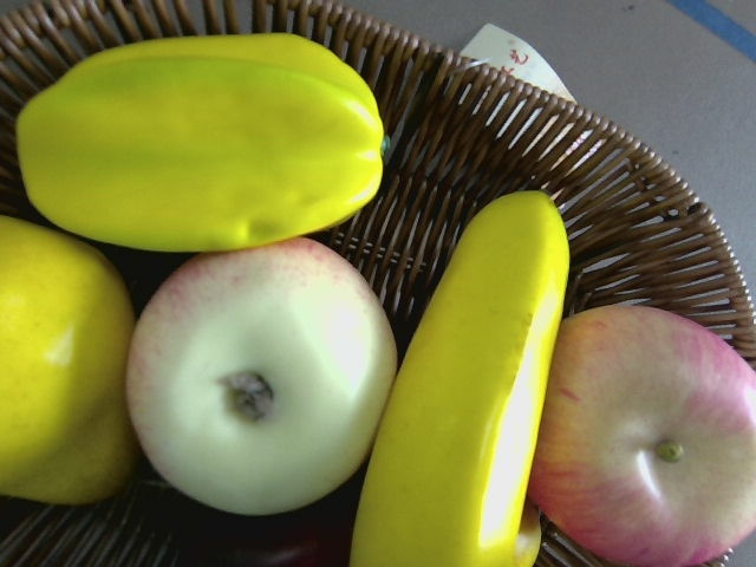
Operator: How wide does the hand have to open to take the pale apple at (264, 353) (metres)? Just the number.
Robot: 0.071
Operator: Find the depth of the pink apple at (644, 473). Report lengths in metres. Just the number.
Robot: 0.153
